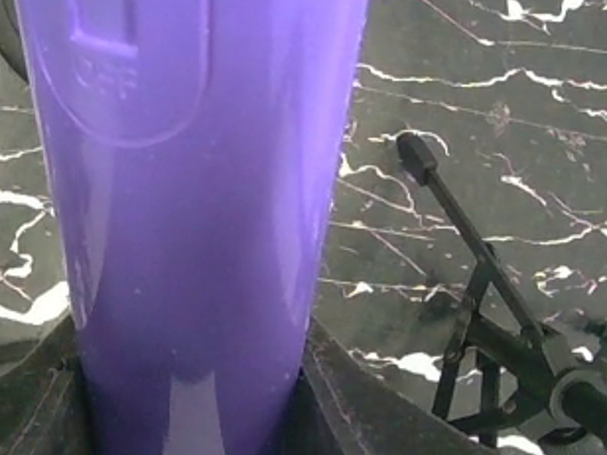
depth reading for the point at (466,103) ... 372 millimeters
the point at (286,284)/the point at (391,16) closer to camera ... the point at (286,284)
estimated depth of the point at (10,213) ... 325 millimeters
